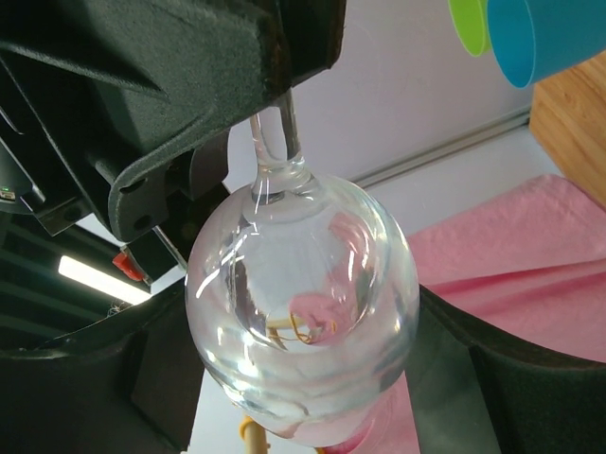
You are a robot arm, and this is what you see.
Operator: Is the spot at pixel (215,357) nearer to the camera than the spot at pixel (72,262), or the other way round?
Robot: Of the spot at pixel (72,262) and the spot at pixel (215,357), the one in front from the camera's view is the spot at pixel (215,357).
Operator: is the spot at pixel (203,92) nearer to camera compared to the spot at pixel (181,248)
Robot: yes
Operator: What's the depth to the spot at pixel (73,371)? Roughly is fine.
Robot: The camera is separated from the spot at pixel (73,371) by 6 cm.
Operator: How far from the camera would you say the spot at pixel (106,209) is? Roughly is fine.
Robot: The spot at pixel (106,209) sits 13 cm from the camera.
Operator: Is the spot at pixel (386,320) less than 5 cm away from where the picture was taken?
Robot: no
